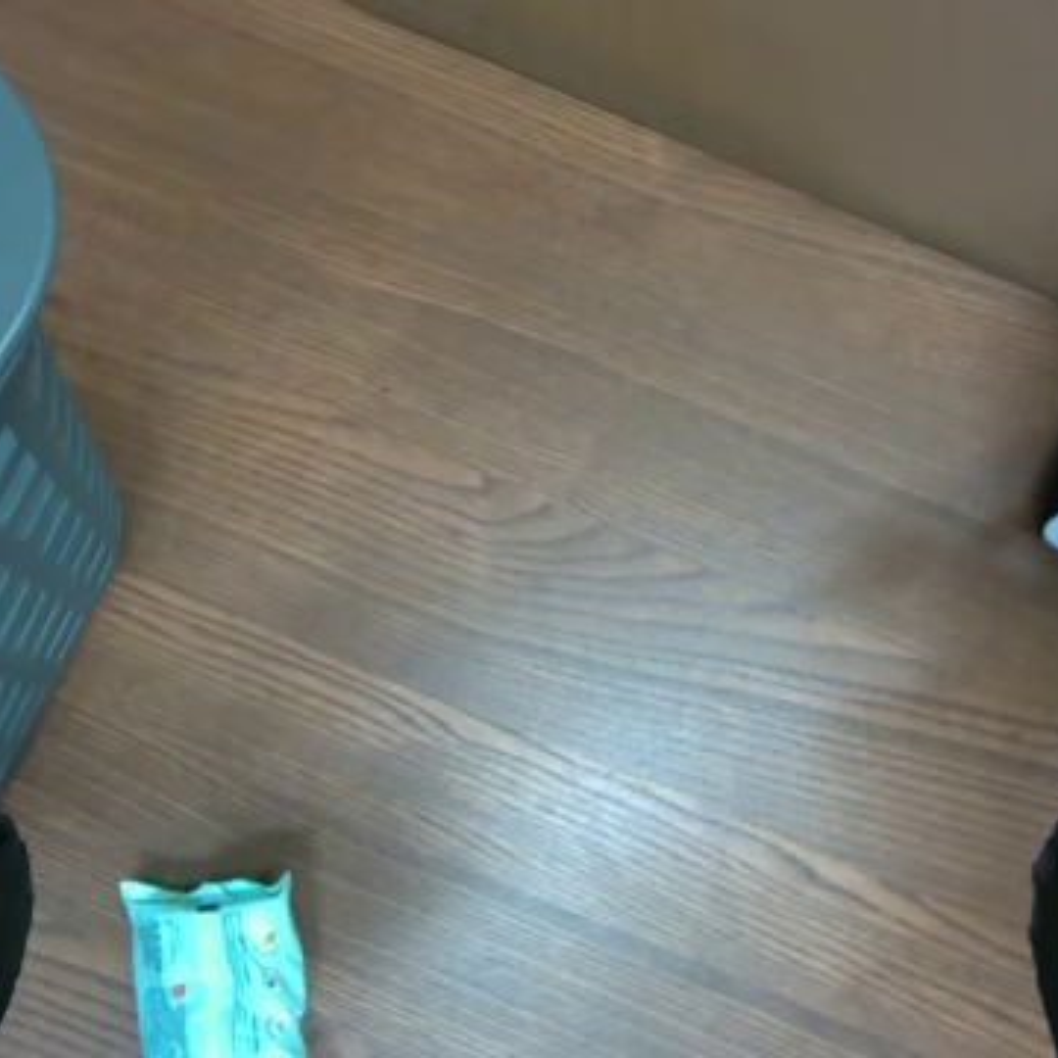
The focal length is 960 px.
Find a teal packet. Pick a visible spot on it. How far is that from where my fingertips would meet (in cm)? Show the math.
Where the fingertips would meet: pixel (511, 871), depth ≈ 9.5 cm
Teal packet: pixel (216, 936), depth ≈ 41.1 cm
Forward = object depth - fingertip depth = 41.1 - 9.5 = 31.6 cm
Right of the fingertips ≈ -13.1 cm
Down from the fingertips ≈ 14.1 cm
Total distance = √(forward² + right² + down²) = √(31.6² + (-13.1)² + 14.1²) = 37.0 cm
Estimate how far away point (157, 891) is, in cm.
42.6
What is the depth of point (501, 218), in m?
0.567
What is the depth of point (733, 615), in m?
0.517
